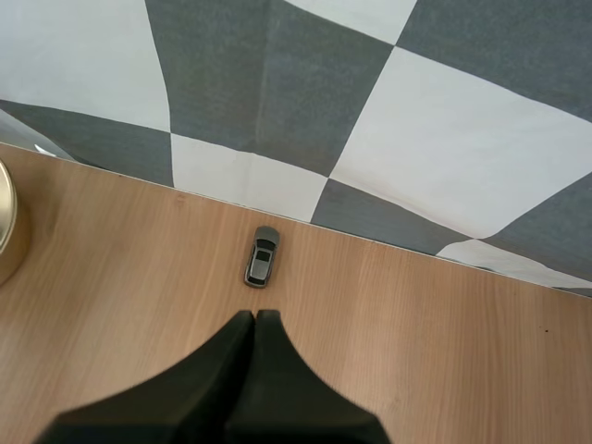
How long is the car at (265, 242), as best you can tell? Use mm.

67 millimeters

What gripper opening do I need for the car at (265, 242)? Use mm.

24 millimeters

